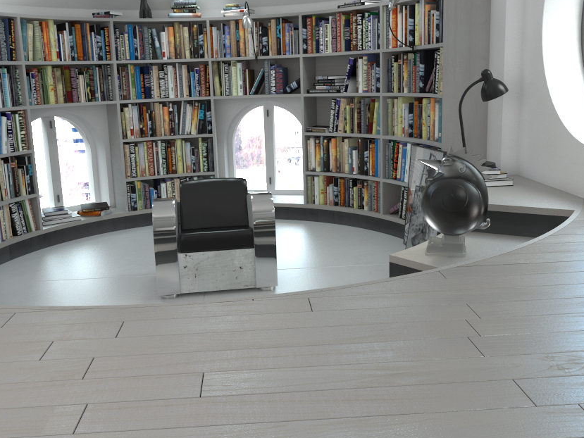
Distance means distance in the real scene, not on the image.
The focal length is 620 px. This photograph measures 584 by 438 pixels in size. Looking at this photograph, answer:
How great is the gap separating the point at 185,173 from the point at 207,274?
7.78 ft

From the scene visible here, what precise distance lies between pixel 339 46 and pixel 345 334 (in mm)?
4398

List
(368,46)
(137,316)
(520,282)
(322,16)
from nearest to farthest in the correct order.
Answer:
(137,316), (520,282), (368,46), (322,16)

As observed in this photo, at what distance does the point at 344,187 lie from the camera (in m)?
6.13

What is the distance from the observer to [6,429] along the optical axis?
4.65 feet

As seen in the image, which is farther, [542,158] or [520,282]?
[542,158]

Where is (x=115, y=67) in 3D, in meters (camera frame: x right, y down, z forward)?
(-1.69, -1.45, 5.91)

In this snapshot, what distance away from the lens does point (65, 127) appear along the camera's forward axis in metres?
24.2

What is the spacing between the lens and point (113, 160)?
631 centimetres

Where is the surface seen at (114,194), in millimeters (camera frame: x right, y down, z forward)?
(-1849, -261, 6454)

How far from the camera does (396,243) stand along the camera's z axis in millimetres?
5453

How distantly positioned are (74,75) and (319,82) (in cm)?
233

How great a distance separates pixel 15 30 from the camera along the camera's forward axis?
5.19 m

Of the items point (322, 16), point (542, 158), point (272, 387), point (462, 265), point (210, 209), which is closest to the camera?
point (272, 387)

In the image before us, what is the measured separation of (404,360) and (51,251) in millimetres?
4517

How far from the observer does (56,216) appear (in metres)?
5.84

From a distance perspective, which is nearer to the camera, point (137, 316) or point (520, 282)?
point (137, 316)

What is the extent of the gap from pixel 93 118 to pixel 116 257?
1710 mm

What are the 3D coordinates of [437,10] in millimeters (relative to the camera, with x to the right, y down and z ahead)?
(1108, -1588, 4720)

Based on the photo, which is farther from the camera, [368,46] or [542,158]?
[368,46]

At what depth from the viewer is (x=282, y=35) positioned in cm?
608

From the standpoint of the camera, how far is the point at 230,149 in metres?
6.88

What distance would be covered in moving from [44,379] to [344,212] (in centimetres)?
464
